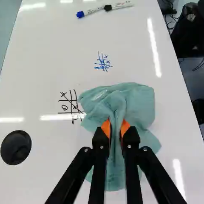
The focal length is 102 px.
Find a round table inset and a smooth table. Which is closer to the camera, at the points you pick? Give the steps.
Round table inset: pixel (15, 147), depth ~ 27.1 cm
Smooth table: pixel (38, 68), depth ~ 33.8 cm
Compare the depths: 27.1 < 33.8
Answer: round table inset
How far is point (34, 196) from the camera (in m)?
0.240
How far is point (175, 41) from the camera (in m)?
1.168
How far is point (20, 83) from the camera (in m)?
0.323
